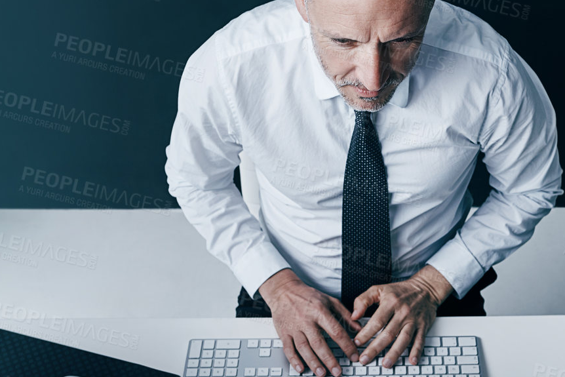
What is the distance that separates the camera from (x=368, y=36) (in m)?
1.23

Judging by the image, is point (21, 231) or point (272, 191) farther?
point (21, 231)

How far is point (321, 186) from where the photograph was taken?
5.12 ft

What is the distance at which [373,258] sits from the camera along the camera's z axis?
1.59 meters

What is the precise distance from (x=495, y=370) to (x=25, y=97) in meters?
1.71

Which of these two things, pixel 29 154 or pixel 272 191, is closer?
pixel 272 191

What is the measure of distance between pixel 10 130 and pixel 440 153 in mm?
1534

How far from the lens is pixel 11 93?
8.08 ft

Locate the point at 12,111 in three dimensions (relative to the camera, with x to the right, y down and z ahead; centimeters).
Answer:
(-80, -23, 250)

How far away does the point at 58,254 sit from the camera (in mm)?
2658

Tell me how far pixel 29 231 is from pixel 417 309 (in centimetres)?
171

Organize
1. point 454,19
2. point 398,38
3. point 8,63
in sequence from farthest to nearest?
1. point 8,63
2. point 454,19
3. point 398,38

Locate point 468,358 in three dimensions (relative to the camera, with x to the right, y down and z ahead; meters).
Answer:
(0.30, 0.28, 1.30)

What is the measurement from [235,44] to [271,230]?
0.44m

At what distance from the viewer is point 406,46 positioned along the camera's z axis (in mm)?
1286

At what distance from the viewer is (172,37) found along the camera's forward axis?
2337 millimetres

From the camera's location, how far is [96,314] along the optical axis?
2487mm

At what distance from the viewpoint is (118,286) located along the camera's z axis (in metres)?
2.57

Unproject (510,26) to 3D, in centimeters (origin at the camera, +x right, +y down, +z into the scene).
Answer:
(64, -46, 224)

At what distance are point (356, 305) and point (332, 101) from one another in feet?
1.20

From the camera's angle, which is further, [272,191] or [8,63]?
[8,63]

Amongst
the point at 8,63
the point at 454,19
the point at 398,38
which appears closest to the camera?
the point at 398,38

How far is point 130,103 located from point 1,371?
1.30 m
